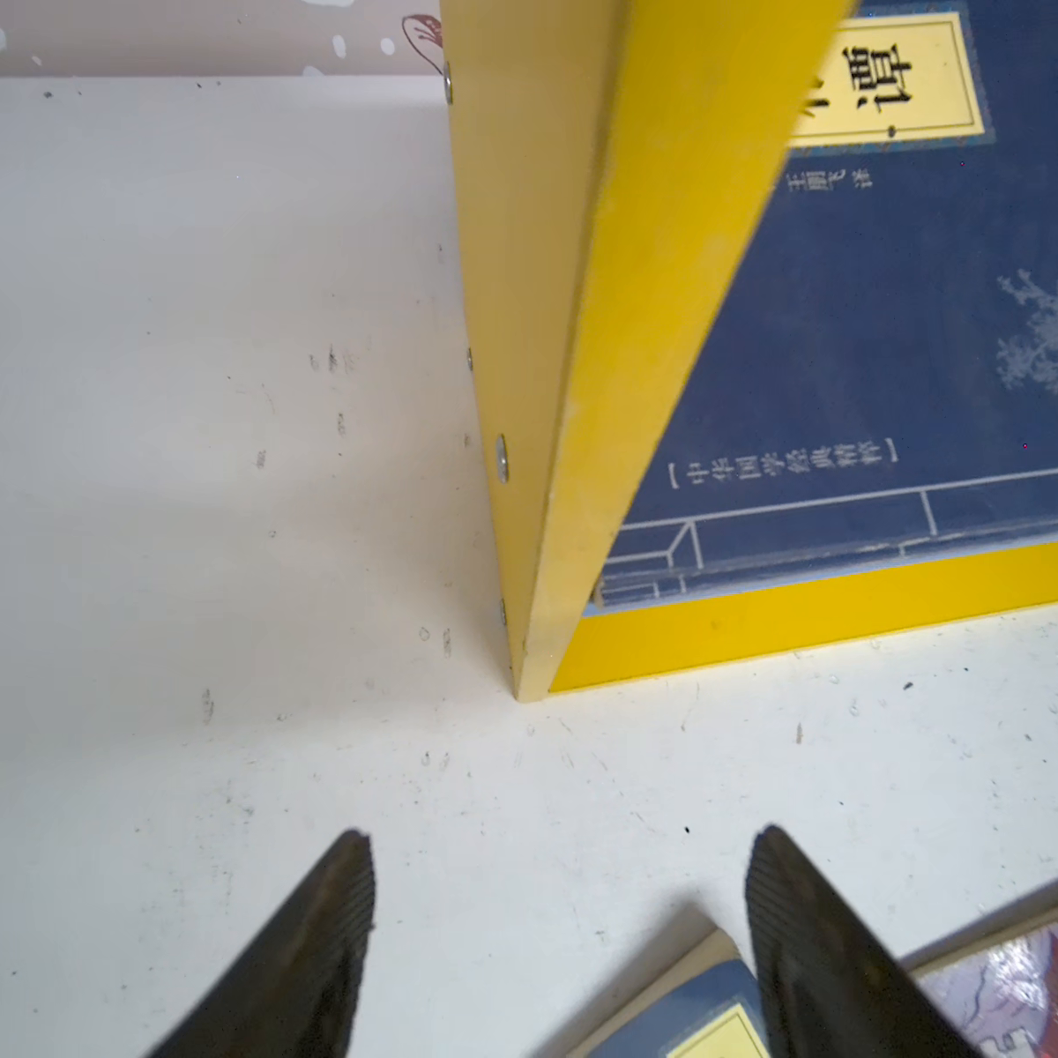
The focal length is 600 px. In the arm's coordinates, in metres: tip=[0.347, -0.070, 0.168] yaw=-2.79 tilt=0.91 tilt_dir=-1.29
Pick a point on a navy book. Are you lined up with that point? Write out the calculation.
Navy book: at (1029, 336)
Where the gripper would land if it went straight down: (517, 835)
Gap right in the picture: about 0.104 m
Gap up in the picture: about 0.093 m
Picture right, in the arm's axes = (cos(yaw), sin(yaw)) = (cos(-2.79), sin(-2.79)) = (-0.939, -0.344)
Picture up, in the arm's axes = (-sin(yaw), cos(yaw)) = (0.344, -0.939)
Move = gap right * picture right + gap up * picture up = 0.104 * (-0.939, -0.344) + 0.093 * (0.344, -0.939) = (-0.066, -0.123) m
Target = tip + move = (0.347, -0.070) + (-0.066, -0.123) = (0.281, -0.193) m
Distance to move = sqrt((-0.066)^2 + (-0.123)^2) = 0.140 m
Lined up (within 0.02 m)? 0.140 >= 0.02, so no
